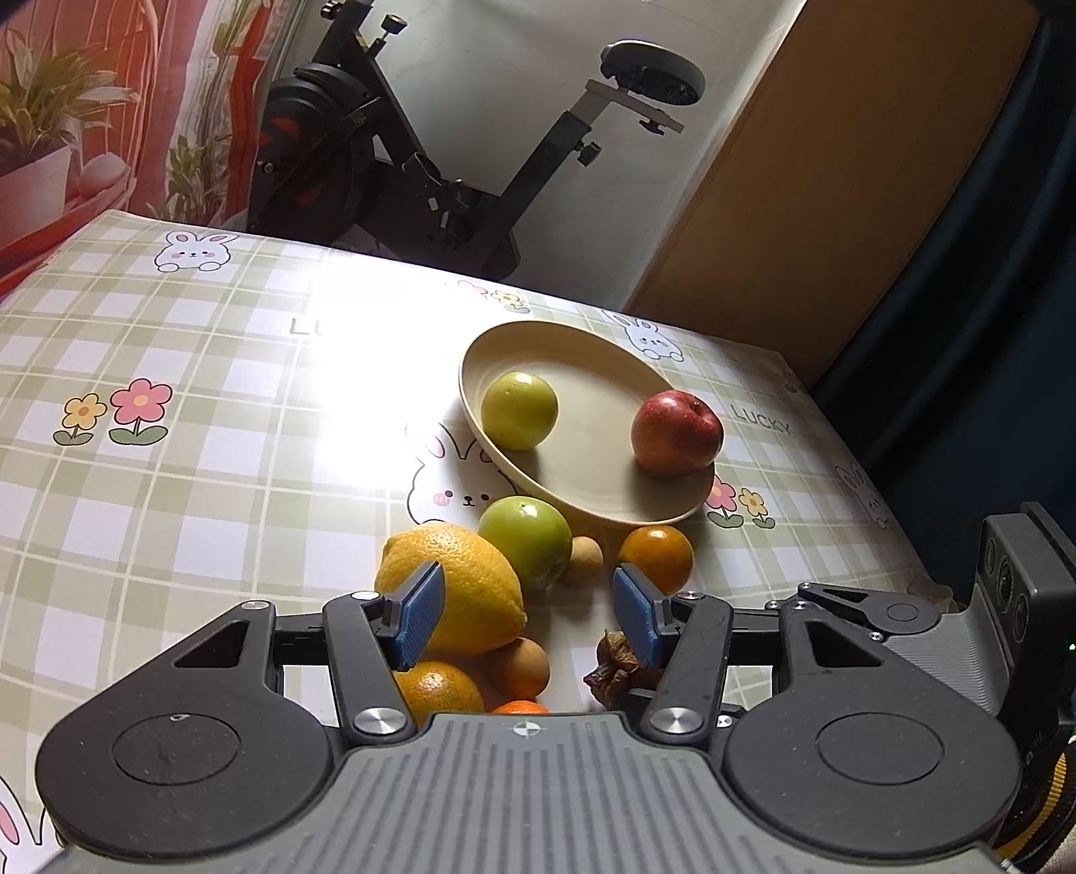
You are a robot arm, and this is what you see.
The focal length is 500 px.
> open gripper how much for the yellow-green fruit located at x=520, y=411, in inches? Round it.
~2 in
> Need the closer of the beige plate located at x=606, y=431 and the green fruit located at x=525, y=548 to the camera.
the green fruit
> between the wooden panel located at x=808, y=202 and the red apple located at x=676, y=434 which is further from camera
the wooden panel
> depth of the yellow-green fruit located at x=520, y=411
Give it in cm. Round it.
~29 cm
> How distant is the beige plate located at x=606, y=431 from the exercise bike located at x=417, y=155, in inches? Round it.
~27 in
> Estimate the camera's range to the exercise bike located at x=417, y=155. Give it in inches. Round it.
~30 in
